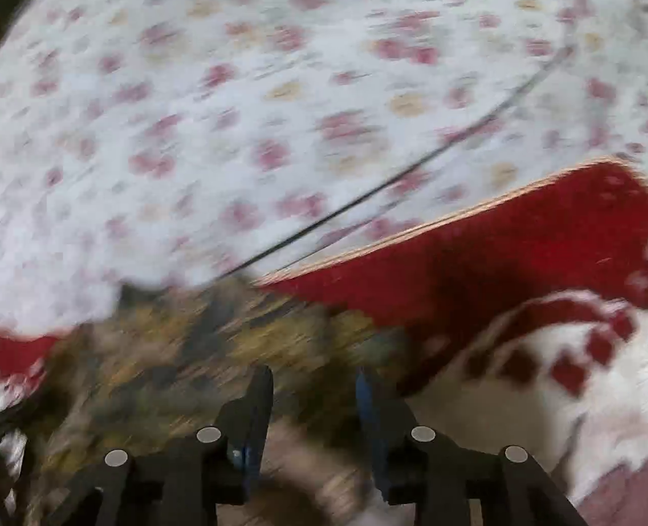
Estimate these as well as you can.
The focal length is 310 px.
sensor-to-point (162, 55) distance:
0.24 meters.
sensor-to-point (445, 167) distance:
0.23 meters.
sensor-to-point (440, 474) distance:
0.06 meters.
sensor-to-point (201, 181) distance:
0.27 meters.
sensor-to-point (386, 185) distance:
0.25 meters.
sensor-to-point (515, 326) distance:
0.18 meters.
range point (201, 181) to point (135, 60):
0.17 meters.
